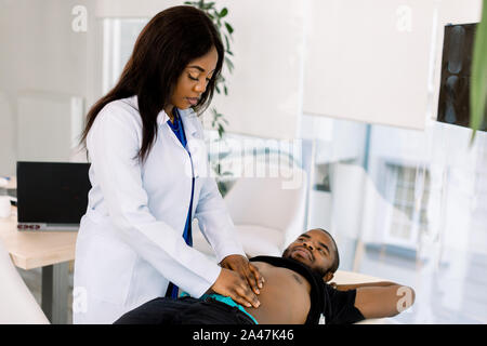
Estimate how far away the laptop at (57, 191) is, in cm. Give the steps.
Endpoints: (16, 189), (90, 189)
Physical span ≈ 27.5 cm
Apparent span = 90 − 16 = 74 px
Focal length ≈ 520 px
Distance = focal length × physical span / apparent span = 520 × 27.5 / 74 = 193.2 cm
